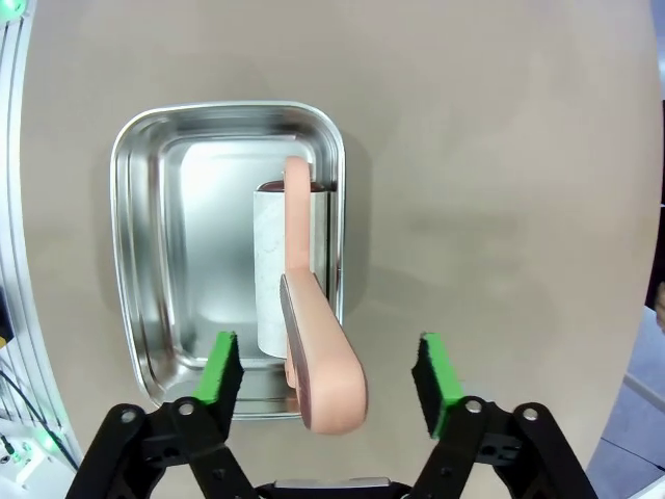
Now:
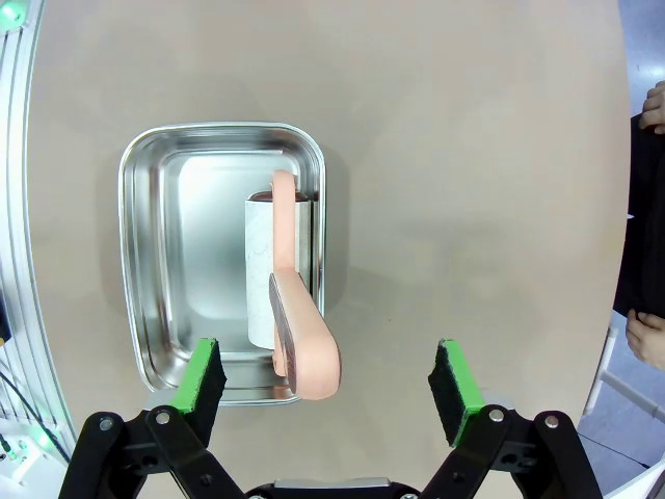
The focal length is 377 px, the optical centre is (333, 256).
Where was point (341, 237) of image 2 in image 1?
[361, 232]
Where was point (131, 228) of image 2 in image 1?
[125, 222]
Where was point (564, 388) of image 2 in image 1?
[592, 393]
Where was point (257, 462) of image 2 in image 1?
[267, 473]
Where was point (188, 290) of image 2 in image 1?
[192, 291]
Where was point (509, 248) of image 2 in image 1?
[541, 245]
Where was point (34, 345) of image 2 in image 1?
[37, 346]
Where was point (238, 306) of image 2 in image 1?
[247, 309]
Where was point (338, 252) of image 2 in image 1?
[357, 248]
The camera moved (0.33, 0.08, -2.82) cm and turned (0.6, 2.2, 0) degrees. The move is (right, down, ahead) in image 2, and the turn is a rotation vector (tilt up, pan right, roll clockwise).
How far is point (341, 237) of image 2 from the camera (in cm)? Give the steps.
Match in image 1: (361, 232)
Lens distortion: small
With the camera's turn undone = (361, 232) rotated by (-0.6, -2.2, 0) degrees = (346, 236)
Disparity in x = 346 - 341 = 5 px, too small to triangulate
Estimated depth ≈ 28.6 cm
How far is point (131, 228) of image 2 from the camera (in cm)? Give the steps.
Match in image 1: (125, 222)
Lens distortion: too large to triangulate
Estimated depth ≈ 21.6 cm
